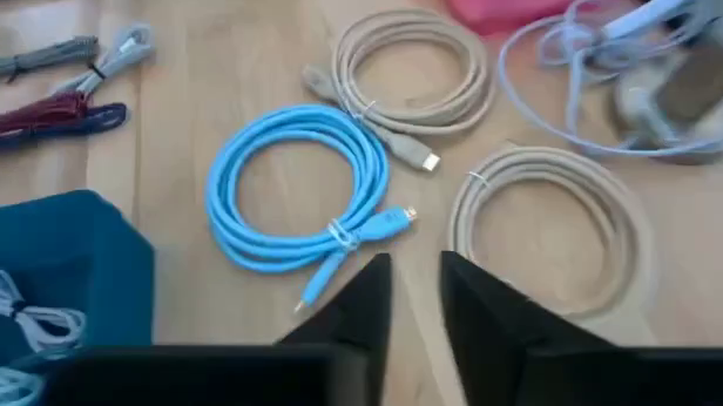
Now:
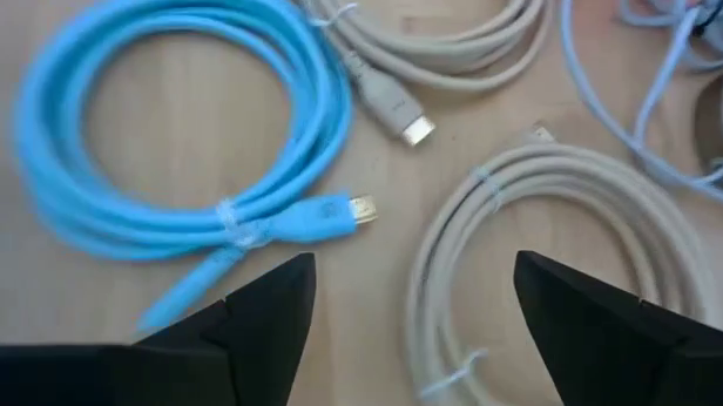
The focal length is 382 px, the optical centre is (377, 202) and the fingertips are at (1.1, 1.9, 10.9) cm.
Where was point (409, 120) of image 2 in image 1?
[423, 157]
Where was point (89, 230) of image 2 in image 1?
[255, 256]
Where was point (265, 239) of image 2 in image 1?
[358, 241]
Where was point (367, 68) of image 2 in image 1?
[391, 134]
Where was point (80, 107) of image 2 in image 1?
[235, 187]
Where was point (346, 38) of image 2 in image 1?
[375, 120]
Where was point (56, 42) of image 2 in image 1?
[222, 155]
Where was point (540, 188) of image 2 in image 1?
[514, 175]
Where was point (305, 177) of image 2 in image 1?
[371, 203]
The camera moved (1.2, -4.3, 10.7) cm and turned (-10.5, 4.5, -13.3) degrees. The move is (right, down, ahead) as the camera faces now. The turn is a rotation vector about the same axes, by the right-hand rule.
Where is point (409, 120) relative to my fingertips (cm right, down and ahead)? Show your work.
Match in image 1: (423, 157)
Lens distortion: small
Without the rotation = (423, 157) rotated by (10.5, -4.5, 13.3) degrees = (412, 94)
Disparity in y = 94 - 120 = -26 px
Pixels from centre = 94 - 202 = -108 px
Depth = (focal length * move down - pixels from centre * move ahead) / disparity = (382 * (-4.3) - (-108) * 10.7) / (-26) = (-1642.6 - (-1155.6)) / (-26) = -487 / (-26) = 18.7 cm
Right of the camera = (x - centre x) * depth / focal length = (409 - 377) * 18.7 / 382 = 1.6 cm
Down from the camera = (y - centre y) * depth / focal length = (120 - 202) * 18.7 / 382 = -4.0 cm
Offset = (right, down, depth) - fingertips = (1.6, -4.0, 18.7) - (1.1, 1.9, 10.9) = (0.5, -5.9, 7.8) cm
Between the fingers? no
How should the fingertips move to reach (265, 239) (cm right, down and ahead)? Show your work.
Match in image 1: (358, 241)
Lens distortion: small
Without the rotation = (358, 241) rotated by (10.5, -4.5, 13.3) degrees = (328, 162)
Disparity in y = 162 - 239 = -77 px
Pixels from centre = 162 - 202 = -40 px
Depth = (focal length * move down - pixels from centre * move ahead) / disparity = (382 * (-4.3) - (-40) * 10.7) / (-77) = (-1642.6 - (-428)) / (-77) = -1214.6 / (-77) = 15.8 cm
Right of the camera = (x - centre x) * depth / focal length = (265 - 377) * 15.8 / 382 = -4.6 cm
Down from the camera = (y - centre y) * depth / focal length = (239 - 202) * 15.8 / 382 = 1.5 cm
Offset = (right, down, depth) - fingertips = (-4.6, 1.5, 15.8) - (1.1, 1.9, 10.9) = (-5.7, -0.4, 4.9) cm
Between the fingers? no
